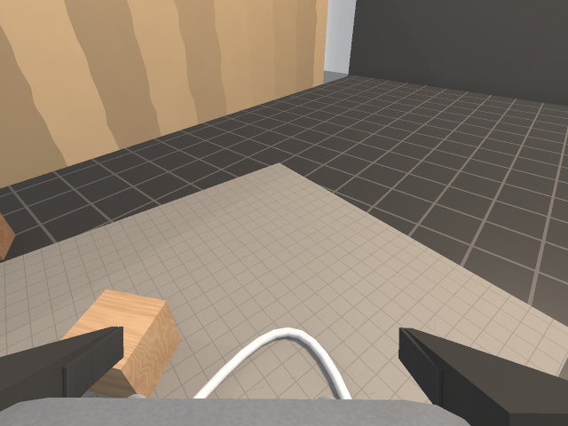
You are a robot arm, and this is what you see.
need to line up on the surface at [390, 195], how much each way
right: 0.146 m; up: 0.068 m
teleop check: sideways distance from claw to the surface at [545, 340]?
right: 0.206 m
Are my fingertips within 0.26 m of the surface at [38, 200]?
no
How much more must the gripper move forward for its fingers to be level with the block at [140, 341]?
0.066 m
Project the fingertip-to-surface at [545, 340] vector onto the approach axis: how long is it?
0.116 m
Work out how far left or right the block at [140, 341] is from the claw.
left: 0.078 m
